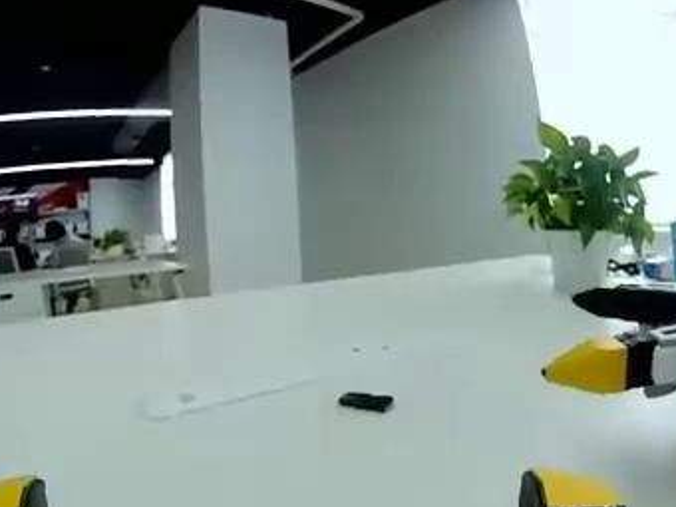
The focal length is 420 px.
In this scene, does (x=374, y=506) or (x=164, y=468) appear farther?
(x=164, y=468)

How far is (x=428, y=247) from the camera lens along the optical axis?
2.931 meters

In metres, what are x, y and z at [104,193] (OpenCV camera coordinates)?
(-2.768, -0.768, 4.476)

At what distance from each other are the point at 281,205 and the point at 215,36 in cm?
130.1

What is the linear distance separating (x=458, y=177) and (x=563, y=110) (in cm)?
86.0

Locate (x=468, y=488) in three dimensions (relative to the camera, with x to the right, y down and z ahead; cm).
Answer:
(7.7, 12.6, 20.0)

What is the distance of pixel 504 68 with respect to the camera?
93.10 inches

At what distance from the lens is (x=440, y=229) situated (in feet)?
9.307

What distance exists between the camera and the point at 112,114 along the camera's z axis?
411.9 centimetres

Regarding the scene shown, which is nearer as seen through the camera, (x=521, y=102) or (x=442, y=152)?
(x=521, y=102)

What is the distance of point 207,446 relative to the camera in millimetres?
251

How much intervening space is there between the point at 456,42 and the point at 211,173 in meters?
1.903

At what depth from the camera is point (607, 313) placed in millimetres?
266

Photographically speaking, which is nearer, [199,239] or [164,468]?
[164,468]

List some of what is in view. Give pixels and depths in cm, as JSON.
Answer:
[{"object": "small black plastic buckle", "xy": [366, 402], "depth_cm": 31.4}, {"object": "potted plant", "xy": [583, 195], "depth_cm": 76.5}]

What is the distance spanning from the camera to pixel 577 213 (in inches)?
29.87

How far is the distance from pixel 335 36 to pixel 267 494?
12.146 ft

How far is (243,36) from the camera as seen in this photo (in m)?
2.720
